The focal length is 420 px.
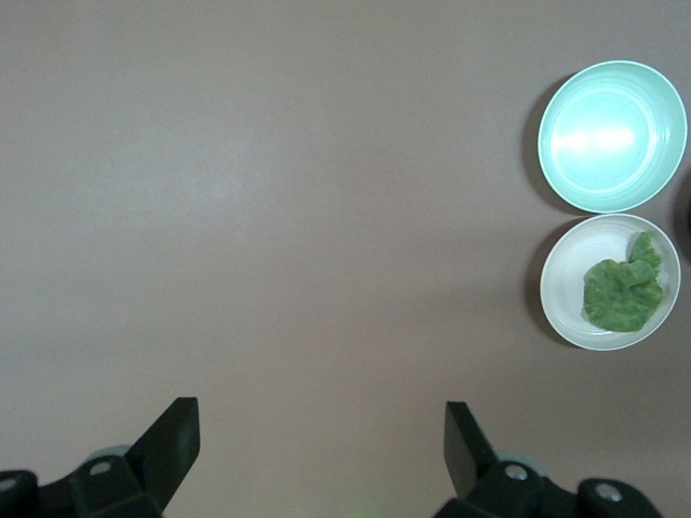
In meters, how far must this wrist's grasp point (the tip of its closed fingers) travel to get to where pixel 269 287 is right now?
0.466

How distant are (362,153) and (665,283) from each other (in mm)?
471

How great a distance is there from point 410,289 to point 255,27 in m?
0.422

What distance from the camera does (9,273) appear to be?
618mm

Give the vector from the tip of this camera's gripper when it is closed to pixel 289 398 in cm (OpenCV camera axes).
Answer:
(-8.0, 14.6, 47.9)

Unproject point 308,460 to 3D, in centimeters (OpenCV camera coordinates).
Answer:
(-6.4, 31.1, 65.8)

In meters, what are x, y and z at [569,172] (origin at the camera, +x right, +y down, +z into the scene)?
(0.307, -0.127, 0.579)

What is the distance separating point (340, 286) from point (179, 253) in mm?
240

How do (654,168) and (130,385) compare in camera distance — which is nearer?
(654,168)

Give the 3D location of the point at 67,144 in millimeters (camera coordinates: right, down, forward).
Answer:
(-399, -170, 588)

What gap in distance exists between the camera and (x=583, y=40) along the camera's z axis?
0.561 metres

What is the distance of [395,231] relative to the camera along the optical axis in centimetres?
60.3

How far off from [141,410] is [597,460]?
2.362 ft

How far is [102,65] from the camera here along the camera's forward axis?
572 mm

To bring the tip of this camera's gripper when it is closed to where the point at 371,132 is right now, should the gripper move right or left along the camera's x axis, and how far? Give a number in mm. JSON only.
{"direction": "right", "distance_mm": 42}

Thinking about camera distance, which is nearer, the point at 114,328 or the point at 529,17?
the point at 529,17

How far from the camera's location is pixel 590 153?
0.576 m

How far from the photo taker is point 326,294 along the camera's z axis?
61.8 centimetres

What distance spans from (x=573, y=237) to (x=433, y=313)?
22.5 cm

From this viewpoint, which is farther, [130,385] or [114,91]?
[130,385]

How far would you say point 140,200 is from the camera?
23.60 inches

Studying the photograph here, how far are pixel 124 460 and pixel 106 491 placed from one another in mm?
12

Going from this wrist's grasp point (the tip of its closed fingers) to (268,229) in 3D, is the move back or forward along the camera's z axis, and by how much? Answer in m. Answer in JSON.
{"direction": "forward", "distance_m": 0.440}

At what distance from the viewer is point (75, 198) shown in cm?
60.0

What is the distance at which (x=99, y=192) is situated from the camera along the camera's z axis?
0.598 meters
